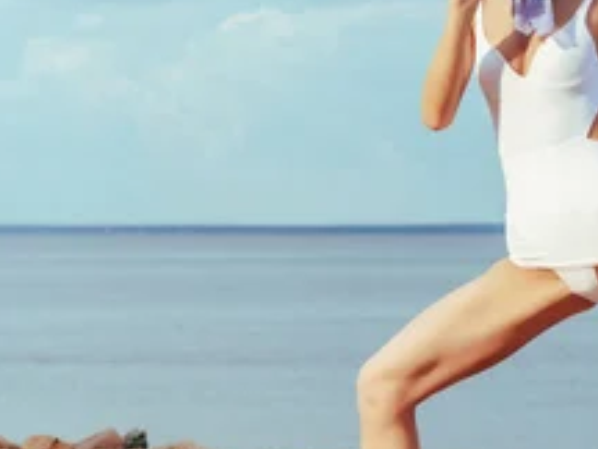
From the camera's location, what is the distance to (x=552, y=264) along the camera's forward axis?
597cm

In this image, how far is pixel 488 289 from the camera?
6.12m

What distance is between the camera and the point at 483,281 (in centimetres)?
619

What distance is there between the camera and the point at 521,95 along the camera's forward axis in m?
6.04

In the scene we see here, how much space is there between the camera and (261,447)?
2643 centimetres
